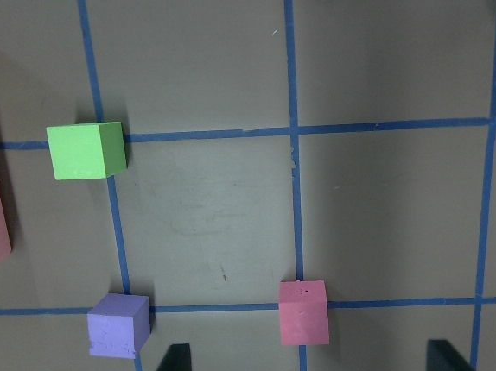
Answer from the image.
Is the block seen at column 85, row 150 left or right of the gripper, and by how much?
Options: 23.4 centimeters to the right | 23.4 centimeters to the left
23.4 centimeters to the left

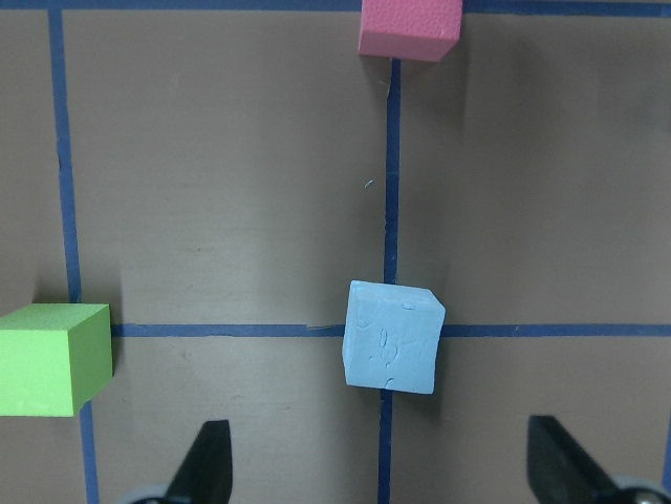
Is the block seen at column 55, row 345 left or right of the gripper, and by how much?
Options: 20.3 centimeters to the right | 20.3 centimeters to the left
20.3 centimeters to the left

